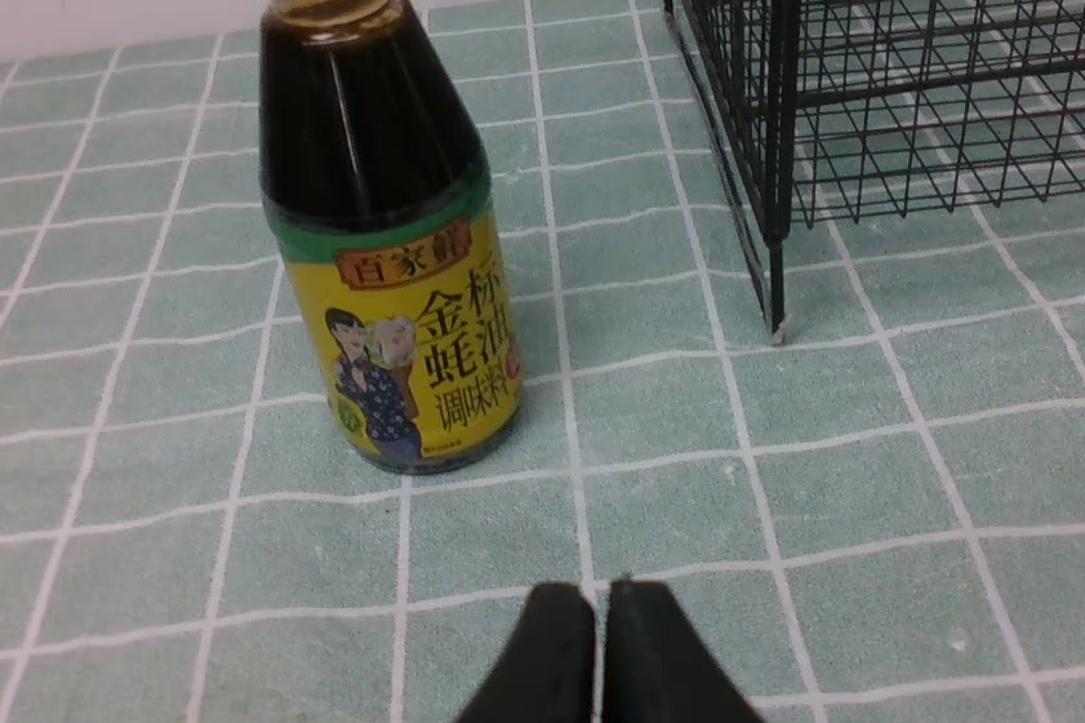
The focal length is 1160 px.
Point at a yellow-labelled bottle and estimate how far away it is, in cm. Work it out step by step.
Position in the image: (369, 145)
Endpoints: (263, 197), (487, 159)
Size in pixels = sqrt((487 - 263)^2 + (197 - 159)^2) = 227 px
Actual size ≈ 5.3 cm
Distance from the camera = focal length * actual size / size in pixels = 1160 * 5.3 / 227 = 27.1 cm
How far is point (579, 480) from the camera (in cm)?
31.6
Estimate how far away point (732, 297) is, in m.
0.371
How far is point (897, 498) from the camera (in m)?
0.302
